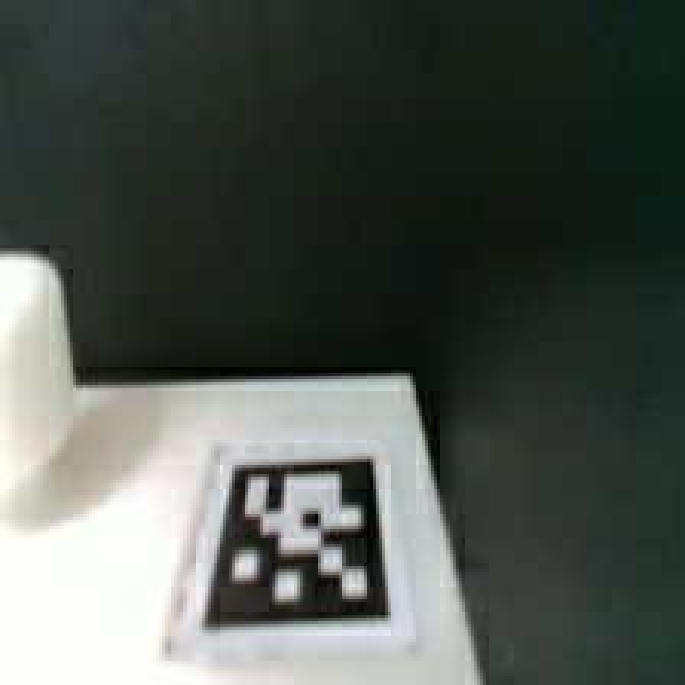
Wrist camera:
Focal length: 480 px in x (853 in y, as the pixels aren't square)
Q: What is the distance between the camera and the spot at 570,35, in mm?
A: 81 millimetres
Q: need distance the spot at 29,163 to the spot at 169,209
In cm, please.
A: 2.4 centimetres
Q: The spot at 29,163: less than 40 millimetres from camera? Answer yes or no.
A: no
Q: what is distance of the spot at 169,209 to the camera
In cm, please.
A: 8.4 centimetres
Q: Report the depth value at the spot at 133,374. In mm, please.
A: 90 millimetres
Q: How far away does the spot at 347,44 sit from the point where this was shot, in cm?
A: 8.1 centimetres
